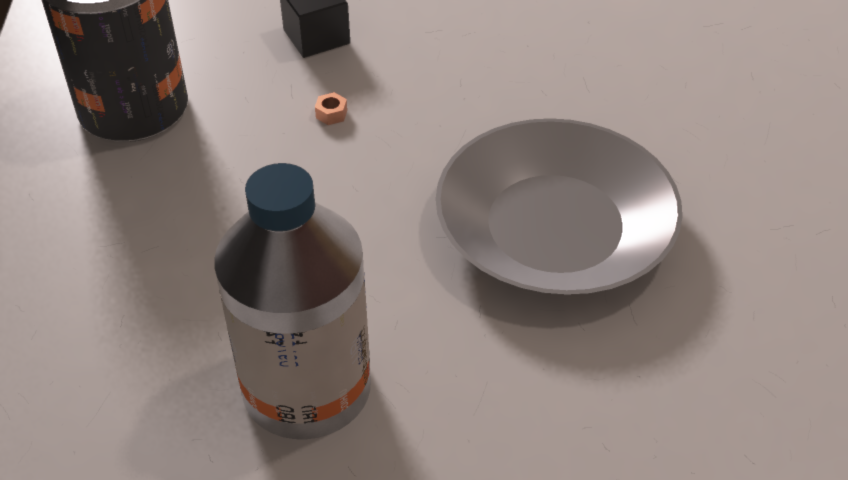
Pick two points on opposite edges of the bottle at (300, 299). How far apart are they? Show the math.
Real size ≈ 6.7 cm
Opposite edges: (222, 306), (365, 295)
Apparent size = √((365 − 222)² + (306 − 295)²) = 143 px
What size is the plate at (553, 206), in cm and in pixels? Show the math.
Real size ≈ 14.5 cm
Opposite edges: (436, 206), (681, 206)
Apparent size = 681 − 436 = 245 px
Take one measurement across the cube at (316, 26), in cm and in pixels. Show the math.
Real size ≈ 5.0 cm
Opposite edges: (283, 29), (349, 25)
Apparent size = √((349 − 283)² + (29 − 25)²) = 66 px
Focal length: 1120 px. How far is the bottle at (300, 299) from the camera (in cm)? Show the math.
Depth = focal length × real size / apparent size = 1120 × 6.7 / 143 = 52.5 cm
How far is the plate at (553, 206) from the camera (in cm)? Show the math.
Depth = focal length × real size / apparent size = 1120 × 14.5 / 245 = 66.3 cm
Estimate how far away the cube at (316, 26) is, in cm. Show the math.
Depth = focal length × real size / apparent size = 1120 × 5.0 / 66 = 84.8 cm
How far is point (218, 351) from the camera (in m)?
0.62
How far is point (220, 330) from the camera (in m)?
0.63
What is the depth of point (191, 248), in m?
0.67
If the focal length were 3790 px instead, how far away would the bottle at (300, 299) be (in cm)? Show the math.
Depth = focal length × real size / apparent size = 3790 × 6.7 / 143 = 177.6 cm
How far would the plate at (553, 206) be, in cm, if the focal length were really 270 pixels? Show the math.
Depth = focal length × real size / apparent size = 270 × 14.5 / 245 = 16.0 cm
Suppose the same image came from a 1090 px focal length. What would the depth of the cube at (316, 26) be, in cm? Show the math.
Depth = focal length × real size / apparent size = 1090 × 5.0 / 66 = 82.6 cm
